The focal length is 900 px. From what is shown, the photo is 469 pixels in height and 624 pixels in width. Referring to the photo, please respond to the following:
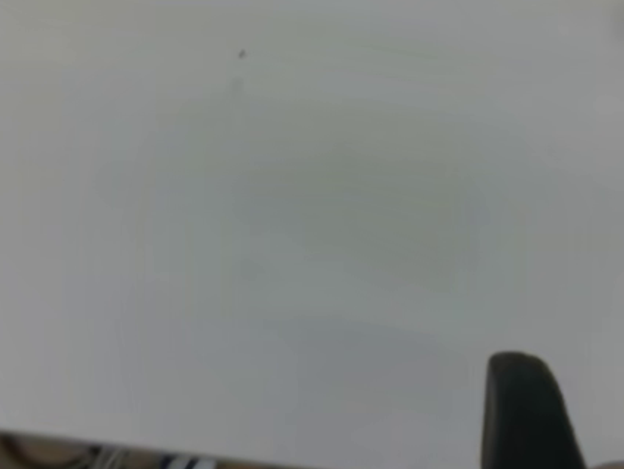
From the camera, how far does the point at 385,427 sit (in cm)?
46.3

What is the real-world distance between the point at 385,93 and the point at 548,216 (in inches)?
4.74

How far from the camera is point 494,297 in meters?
0.486

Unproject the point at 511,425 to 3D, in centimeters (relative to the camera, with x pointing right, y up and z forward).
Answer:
(2.3, -2.2, 10.2)

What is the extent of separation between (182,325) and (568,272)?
0.212 metres

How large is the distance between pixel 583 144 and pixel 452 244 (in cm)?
10.1

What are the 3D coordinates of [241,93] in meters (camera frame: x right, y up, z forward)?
(-0.042, 0.084, 0.535)

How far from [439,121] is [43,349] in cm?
25.3

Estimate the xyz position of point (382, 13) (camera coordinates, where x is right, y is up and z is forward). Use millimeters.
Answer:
(44, 137, 553)

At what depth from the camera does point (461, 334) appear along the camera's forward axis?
1.572ft

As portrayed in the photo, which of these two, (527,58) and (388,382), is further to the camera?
(527,58)

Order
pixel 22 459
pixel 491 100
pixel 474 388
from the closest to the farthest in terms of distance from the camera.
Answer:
1. pixel 474 388
2. pixel 491 100
3. pixel 22 459

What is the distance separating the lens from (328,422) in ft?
1.522

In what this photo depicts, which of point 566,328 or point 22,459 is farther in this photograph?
point 22,459

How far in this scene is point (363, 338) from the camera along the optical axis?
47.9cm

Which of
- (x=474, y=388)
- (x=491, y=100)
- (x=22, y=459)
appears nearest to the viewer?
(x=474, y=388)

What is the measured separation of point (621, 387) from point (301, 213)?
0.195 m

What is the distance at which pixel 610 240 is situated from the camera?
497mm

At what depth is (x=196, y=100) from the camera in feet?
1.749

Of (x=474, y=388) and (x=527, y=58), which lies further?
(x=527, y=58)

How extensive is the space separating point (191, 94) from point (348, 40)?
0.101 metres

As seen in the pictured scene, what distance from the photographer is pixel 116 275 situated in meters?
0.494

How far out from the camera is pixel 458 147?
51.9 cm
